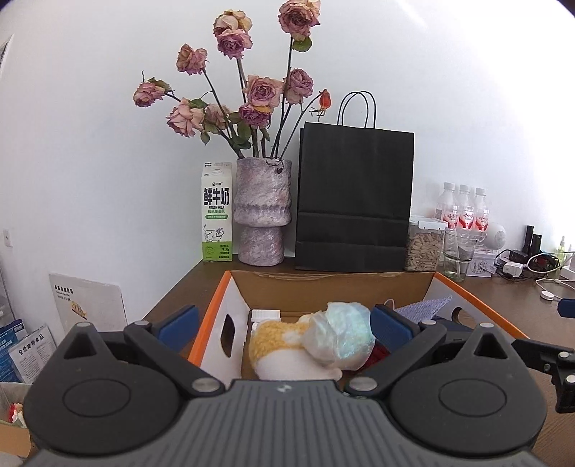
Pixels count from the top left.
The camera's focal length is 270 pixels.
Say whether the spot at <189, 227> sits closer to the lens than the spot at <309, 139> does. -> No.
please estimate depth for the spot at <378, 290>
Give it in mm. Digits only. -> 387
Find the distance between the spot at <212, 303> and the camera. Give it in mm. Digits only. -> 268
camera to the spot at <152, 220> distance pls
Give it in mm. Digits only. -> 712
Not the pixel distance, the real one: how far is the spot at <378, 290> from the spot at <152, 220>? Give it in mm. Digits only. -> 633
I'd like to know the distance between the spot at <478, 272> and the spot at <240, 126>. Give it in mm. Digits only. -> 678
